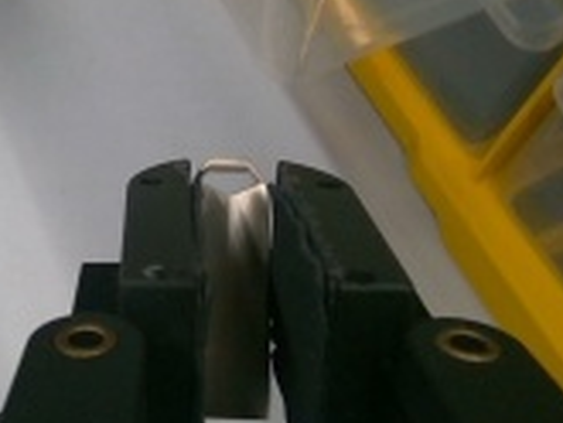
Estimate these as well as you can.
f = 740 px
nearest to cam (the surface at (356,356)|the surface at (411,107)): the surface at (356,356)
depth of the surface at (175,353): 2.9 inches
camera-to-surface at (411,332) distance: 2.9 inches
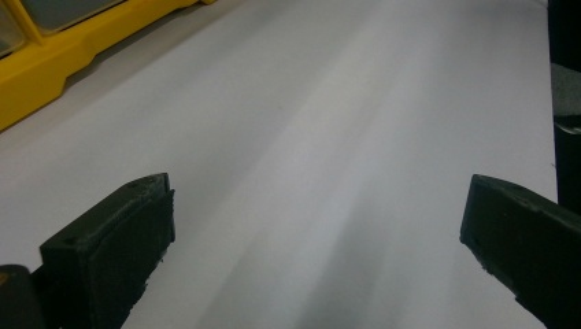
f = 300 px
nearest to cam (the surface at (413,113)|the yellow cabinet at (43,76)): the yellow cabinet at (43,76)
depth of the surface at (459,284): 5.5 inches
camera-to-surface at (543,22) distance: 12.2 inches
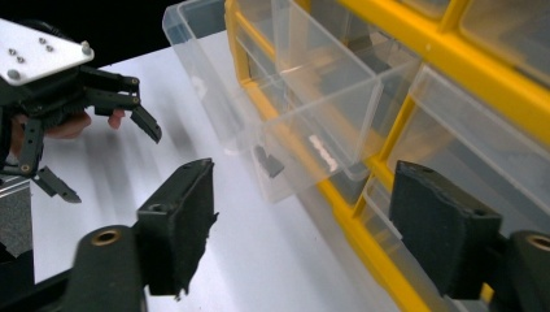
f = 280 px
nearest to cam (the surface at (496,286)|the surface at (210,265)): the surface at (496,286)
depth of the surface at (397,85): 5.5 inches
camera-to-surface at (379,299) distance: 10.1 inches
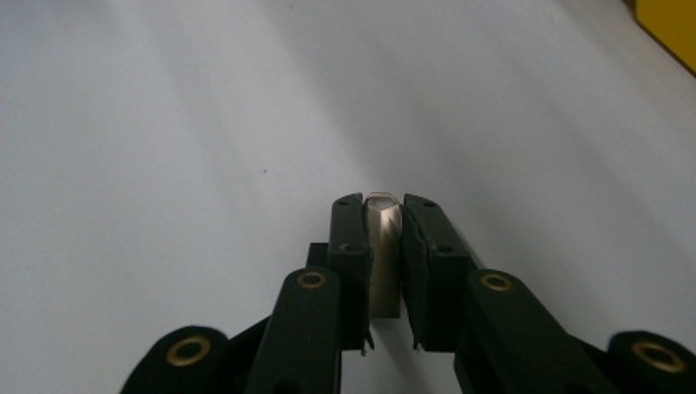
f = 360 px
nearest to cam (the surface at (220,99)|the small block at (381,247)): the small block at (381,247)
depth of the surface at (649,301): 4.2 inches
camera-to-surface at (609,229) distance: 4.5 inches
